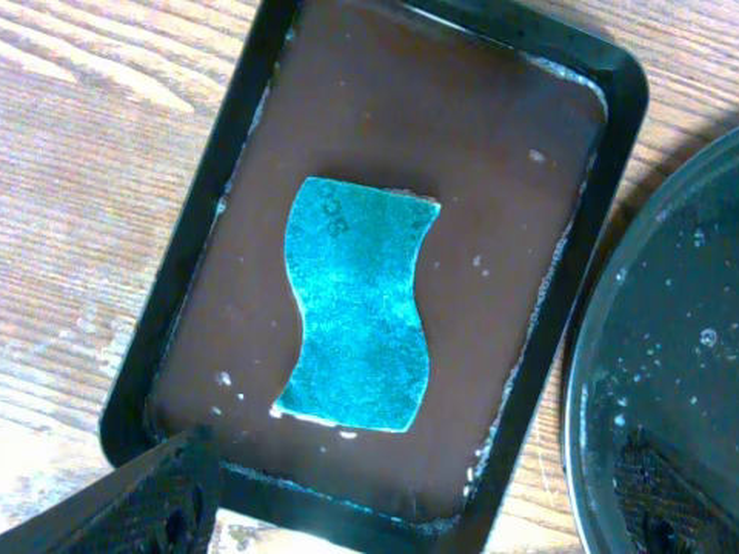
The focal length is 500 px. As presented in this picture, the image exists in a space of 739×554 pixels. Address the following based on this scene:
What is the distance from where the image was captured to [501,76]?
0.26 m

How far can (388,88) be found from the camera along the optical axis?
0.26m

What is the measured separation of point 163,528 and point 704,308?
287 millimetres

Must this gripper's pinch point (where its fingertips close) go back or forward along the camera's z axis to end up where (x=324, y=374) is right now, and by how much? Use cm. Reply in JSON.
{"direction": "forward", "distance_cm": 16.9}

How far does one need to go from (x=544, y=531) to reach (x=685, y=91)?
26.3 cm

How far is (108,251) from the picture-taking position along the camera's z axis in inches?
10.70

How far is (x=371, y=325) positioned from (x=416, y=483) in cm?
8.8

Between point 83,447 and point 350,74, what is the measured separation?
237mm

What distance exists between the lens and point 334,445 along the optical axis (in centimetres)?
26.5

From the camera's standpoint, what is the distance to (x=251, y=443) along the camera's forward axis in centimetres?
26.5

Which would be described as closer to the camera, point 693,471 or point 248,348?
point 693,471

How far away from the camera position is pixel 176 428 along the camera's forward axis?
266mm

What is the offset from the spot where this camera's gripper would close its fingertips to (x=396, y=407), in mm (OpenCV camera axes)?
(6, 35, 169)

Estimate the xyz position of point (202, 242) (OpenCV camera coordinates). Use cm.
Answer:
(-8.3, -1.7, 26.0)

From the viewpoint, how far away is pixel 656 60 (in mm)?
267

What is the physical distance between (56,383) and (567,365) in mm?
269

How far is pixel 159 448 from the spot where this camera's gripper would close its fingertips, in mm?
44

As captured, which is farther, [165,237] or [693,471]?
[165,237]

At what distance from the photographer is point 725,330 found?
0.26m

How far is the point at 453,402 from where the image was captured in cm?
26.4

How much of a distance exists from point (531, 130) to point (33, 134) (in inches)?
10.16

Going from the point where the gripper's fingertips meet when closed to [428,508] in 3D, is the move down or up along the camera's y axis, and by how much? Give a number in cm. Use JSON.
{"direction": "down", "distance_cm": 9.0}

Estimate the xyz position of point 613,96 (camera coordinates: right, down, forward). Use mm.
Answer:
(130, -96, 253)

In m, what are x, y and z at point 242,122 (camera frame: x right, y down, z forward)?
(-0.062, -0.076, 0.254)
